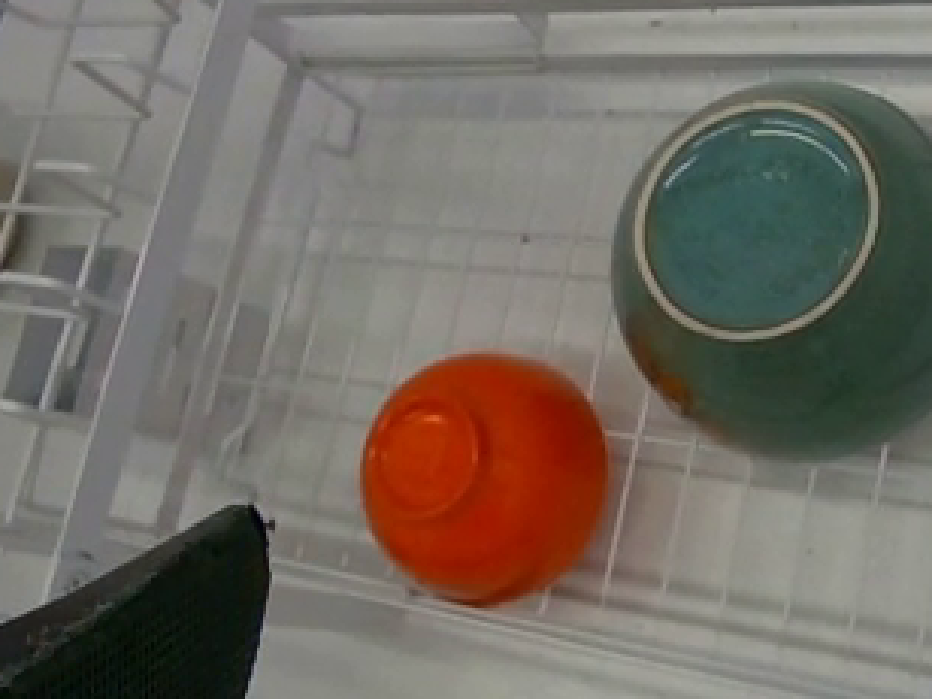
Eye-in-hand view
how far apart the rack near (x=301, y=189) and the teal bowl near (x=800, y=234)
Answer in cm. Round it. 35
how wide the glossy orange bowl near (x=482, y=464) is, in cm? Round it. 10
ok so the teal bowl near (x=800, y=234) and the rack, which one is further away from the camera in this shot rack
